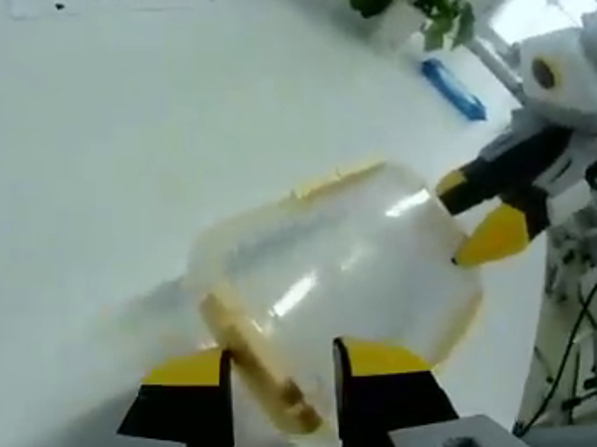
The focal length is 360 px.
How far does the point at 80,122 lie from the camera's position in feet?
0.660

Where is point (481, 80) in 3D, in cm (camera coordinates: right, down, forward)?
(67.9, -50.3, 111.0)

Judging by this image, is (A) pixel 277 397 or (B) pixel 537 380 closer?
(A) pixel 277 397

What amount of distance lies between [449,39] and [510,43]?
454.5 centimetres

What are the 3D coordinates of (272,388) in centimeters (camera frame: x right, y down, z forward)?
(-0.8, 5.6, 11.2)

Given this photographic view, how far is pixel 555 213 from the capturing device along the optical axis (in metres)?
0.173

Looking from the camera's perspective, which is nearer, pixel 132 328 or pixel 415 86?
pixel 132 328

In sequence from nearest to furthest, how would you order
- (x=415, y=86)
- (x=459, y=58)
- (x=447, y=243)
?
1. (x=447, y=243)
2. (x=415, y=86)
3. (x=459, y=58)

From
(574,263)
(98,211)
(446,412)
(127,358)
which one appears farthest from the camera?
(574,263)

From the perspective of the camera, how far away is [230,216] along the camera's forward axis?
0.757ft

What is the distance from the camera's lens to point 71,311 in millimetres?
147

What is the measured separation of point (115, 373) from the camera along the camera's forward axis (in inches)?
5.67

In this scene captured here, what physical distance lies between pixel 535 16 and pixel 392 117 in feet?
16.583

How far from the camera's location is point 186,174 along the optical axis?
230mm

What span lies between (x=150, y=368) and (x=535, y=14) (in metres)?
5.469

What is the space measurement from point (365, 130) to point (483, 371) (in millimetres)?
285

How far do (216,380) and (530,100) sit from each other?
26.7cm

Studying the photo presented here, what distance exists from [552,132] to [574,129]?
0.075 feet

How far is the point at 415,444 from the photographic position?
0.061m

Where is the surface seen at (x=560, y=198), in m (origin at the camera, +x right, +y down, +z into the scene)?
(0.153, -0.010, 0.168)

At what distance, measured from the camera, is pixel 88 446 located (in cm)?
11.7

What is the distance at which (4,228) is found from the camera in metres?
0.142
